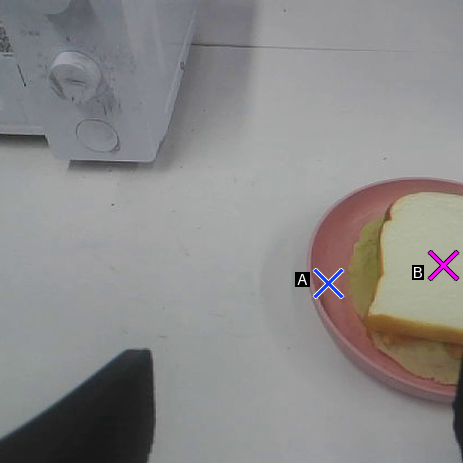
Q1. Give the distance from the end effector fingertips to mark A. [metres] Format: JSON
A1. {"estimate_m": 0.314}

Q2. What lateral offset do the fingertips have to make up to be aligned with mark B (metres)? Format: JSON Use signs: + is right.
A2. {"right_m": 0.105}

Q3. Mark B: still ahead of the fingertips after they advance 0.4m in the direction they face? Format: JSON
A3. {"estimate": false}

